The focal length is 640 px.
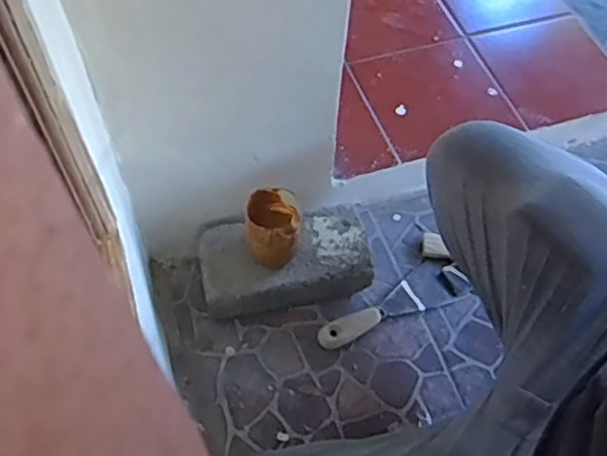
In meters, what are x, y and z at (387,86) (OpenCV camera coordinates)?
(0.123, -0.207, 0.939)

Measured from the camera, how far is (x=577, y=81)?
97.9 cm

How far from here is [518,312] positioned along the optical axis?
56.4 centimetres

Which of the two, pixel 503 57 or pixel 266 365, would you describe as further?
pixel 503 57

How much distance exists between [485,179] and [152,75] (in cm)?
33.4

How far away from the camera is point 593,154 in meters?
0.965

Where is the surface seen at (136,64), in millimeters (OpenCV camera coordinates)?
(-150, -147, 577)

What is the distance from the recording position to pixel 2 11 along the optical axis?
0.312 m

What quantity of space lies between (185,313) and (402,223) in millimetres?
315

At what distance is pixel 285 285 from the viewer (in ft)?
2.486

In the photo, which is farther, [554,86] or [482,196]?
[554,86]

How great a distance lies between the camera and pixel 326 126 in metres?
0.738

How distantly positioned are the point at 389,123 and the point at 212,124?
1.042ft

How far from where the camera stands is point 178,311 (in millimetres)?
799

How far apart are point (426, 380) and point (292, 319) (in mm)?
177

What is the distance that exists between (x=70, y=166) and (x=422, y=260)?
1.763 feet

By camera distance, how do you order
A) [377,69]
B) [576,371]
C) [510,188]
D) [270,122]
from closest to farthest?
[576,371] < [510,188] < [270,122] < [377,69]

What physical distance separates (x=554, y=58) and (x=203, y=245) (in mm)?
621

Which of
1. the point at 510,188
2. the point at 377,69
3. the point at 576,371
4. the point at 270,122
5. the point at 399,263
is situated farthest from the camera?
the point at 377,69

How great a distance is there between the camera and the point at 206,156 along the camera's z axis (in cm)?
70.7

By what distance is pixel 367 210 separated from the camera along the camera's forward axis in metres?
0.897

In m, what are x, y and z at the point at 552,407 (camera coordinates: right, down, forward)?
(0.194, 0.139, 0.499)

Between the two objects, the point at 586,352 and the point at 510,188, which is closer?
the point at 586,352
